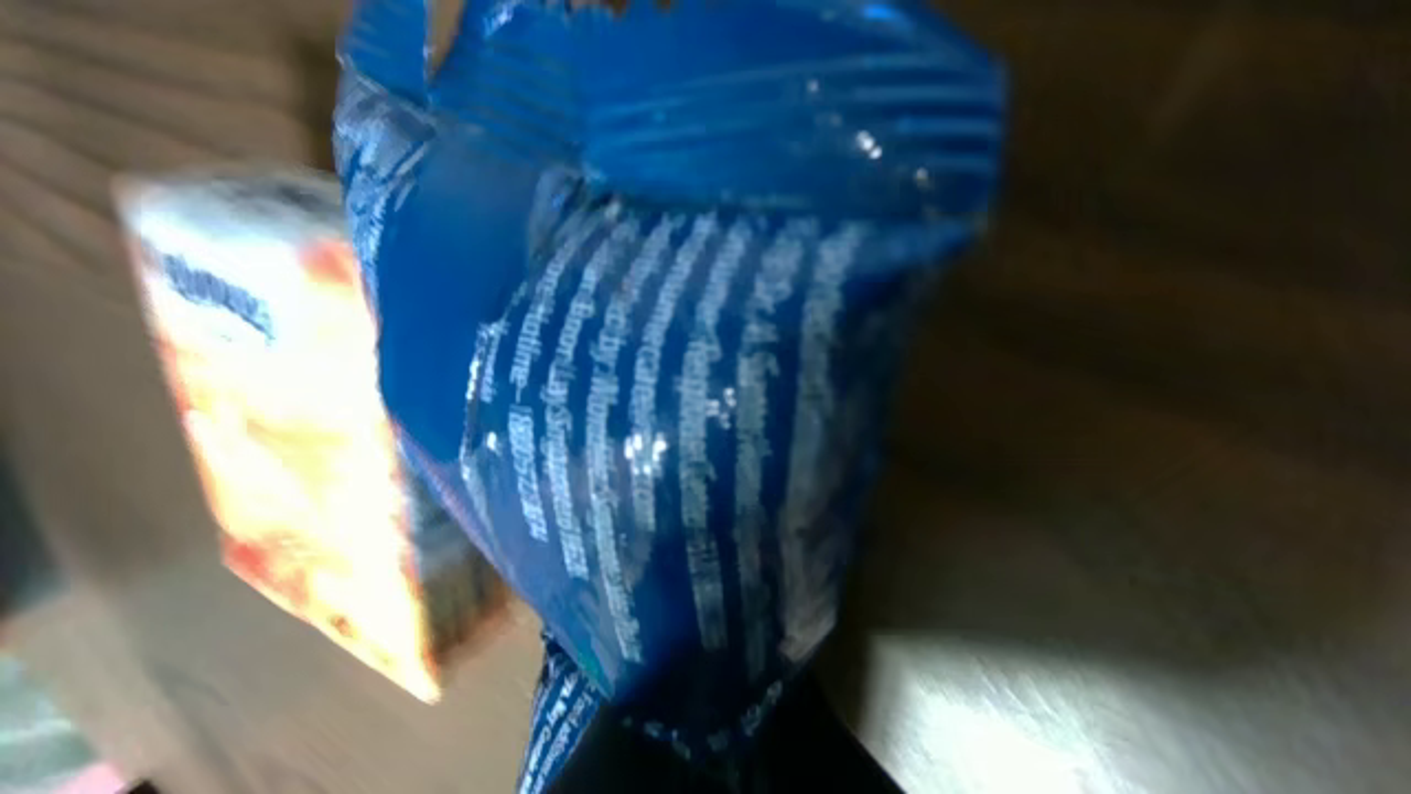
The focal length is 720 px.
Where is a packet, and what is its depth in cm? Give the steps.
Pixel: (345, 543)
Endpoints: (197, 170), (413, 694)
Size in the image = sqrt((413 - 197)**2 + (694 - 170)**2) = 567 px
True size ~ 8.5 cm
Distance = focal length * true size / size in the image = 720 * 8.5 / 567 = 10.8 cm
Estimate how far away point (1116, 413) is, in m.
0.065
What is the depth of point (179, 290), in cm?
9.8
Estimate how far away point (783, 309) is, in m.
0.053
